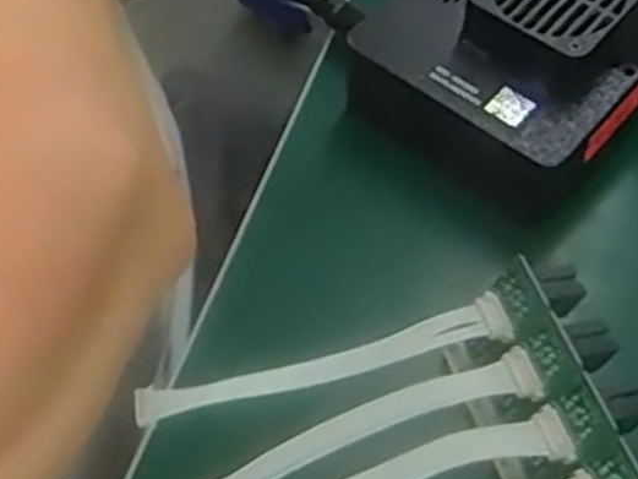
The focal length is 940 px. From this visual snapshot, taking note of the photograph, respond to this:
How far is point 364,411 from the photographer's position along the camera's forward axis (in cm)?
22.7

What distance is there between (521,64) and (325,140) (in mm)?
72

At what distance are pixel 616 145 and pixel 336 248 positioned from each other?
0.307ft

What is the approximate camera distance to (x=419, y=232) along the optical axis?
0.291 meters

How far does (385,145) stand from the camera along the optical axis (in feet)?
0.979

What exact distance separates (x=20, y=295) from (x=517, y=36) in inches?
6.58

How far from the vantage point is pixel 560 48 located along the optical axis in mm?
254

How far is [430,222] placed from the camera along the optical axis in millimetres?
290

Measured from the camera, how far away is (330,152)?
30.2cm

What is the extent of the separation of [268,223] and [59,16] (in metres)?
0.137

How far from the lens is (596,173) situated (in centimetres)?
28.6

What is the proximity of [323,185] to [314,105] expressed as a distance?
27 millimetres

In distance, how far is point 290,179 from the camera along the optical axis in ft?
0.995

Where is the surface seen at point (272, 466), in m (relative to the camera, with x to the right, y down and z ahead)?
(-0.011, 0.054, 0.232)

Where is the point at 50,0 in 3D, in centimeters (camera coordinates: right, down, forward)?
(-5.0, -4.4, 17.2)

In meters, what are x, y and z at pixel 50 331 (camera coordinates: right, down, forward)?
(-0.041, 0.014, 0.147)

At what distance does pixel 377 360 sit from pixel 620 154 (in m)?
0.112

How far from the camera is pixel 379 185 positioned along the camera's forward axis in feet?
0.974
